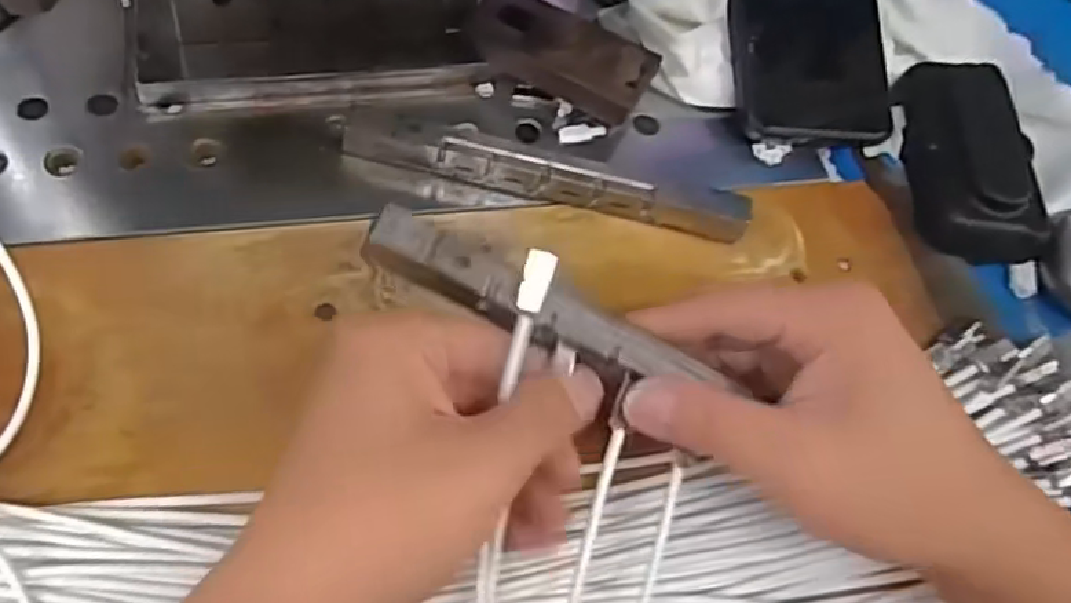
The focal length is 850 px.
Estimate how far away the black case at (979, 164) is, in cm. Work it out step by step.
Opposite edges: (946, 64), (990, 264)
True size ≈ 9.9 cm
Size in the image = √((990 - 946)² + (264 - 64)²) = 205 px
Depth = focal length · true size / size in the image = 850 · 9.9 / 205 = 41.0 cm
